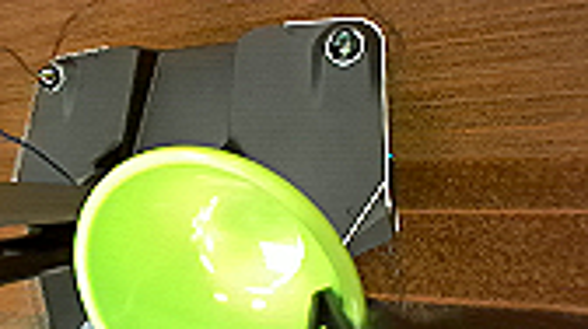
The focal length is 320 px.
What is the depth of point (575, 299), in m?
0.585
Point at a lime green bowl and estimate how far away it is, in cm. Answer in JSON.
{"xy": [208, 250], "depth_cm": 15.6}
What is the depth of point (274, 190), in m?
0.116
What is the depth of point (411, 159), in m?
0.674
